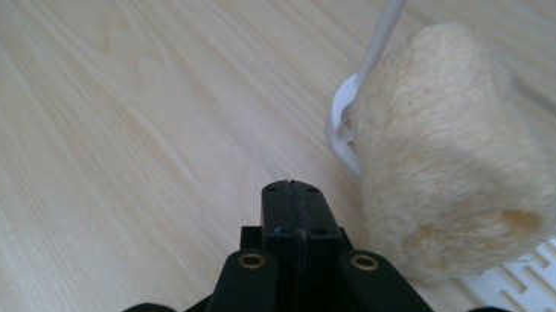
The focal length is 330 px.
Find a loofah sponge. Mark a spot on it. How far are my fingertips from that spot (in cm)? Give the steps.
Where the fingertips would meet: at (281, 201), depth ≈ 11.2 cm
Loofah sponge: at (465, 201), depth ≈ 10.7 cm
Forward = object depth − fingertip depth = 10.7 − 11.2 = -0.5 cm
Right of the fingertips ≈ 5.9 cm
Down from the fingertips ≈ 0.0 cm
Total distance = √(forward² + right² + down²) = √((-0.5)² + 5.9² + 0.0²) = 5.9 cm
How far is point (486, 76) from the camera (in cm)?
11.6
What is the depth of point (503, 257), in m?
0.114
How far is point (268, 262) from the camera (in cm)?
7.0
